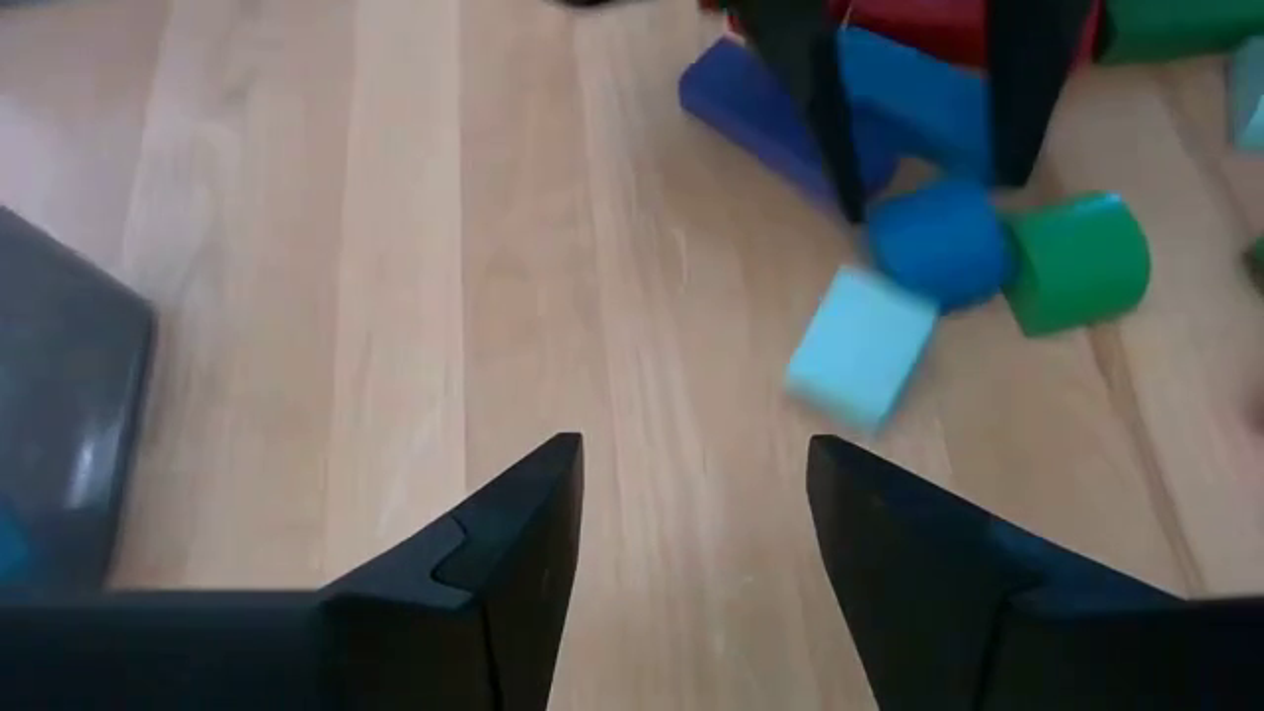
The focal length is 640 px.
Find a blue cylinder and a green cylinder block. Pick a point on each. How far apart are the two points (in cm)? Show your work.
Blue cylinder: pixel (941, 249), depth ~ 17.4 cm
Green cylinder block: pixel (1081, 249), depth ~ 17.3 cm
Difference in the image plane ~ 3.9 cm
Depth difference = 17.4 - 17.3 = 0.1 cm
Total distance = sqrt(difference in the image plane**2 + depth difference**2) = sqrt(3.9**2 + 0.1**2) = 3.9 cm
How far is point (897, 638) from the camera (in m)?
0.08
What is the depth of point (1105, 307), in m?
0.18
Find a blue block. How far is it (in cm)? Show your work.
Pixel: (871, 328)
Edges: (827, 414), (893, 286)
Span in pixels = sqrt((893 - 827)**2 + (414 - 286)**2) = 144 px
Actual span ~ 4.0 cm
Depth = focal length * actual span / span in pixels = 640 * 4.0 / 144 = 17.8 cm
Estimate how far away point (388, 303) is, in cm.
22.1
